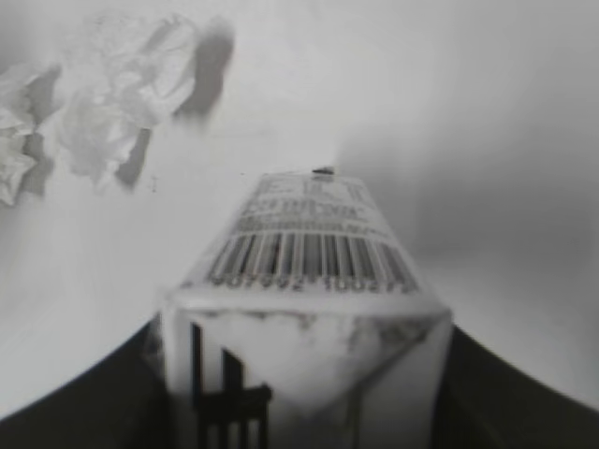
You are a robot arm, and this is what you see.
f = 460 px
Roughly how far is point x=252, y=180 from point x=130, y=406 in the actual scene? In inches, please. No need to be exact. Tell me briefly. The estimated distance from point x=130, y=406 to point x=252, y=180 is 7 in.
Measure point x=217, y=187 to point x=28, y=130, straight line. In inches, please. No need to be exact. Tell me briefly. The distance separating point x=217, y=187 and point x=28, y=130 is roughly 4 in.
How far does point x=28, y=130 lie from the point of view of this shot? In inches, please. No need to be exact. Answer in a sentence. The distance from the camera to point x=28, y=130 comes out to 9 in.
Which is nearer to the camera, would you say: point x=130, y=406 or point x=252, y=180? Answer in a sentence. Between point x=130, y=406 and point x=252, y=180, the one that comes first in depth is point x=130, y=406.
Where along the depth axis is point x=26, y=75, counting from the camera? In inches, please. No need to be exact. Tell me briefly. Point x=26, y=75 is at a depth of 9 in.
Is the camera more than 1.7 in away from point x=145, y=366? Yes or no? yes
Could you estimate how far point x=217, y=187 is from the camera? In inches, please. No need to be exact. Tell me briefly. The camera is separated from point x=217, y=187 by 10 in.
I need the actual distance from point x=26, y=75 to point x=145, y=366, not the on-screen one. In inches, please. No need to be exact. Answer in a sentence. The actual distance between point x=26, y=75 and point x=145, y=366 is close to 9 in.
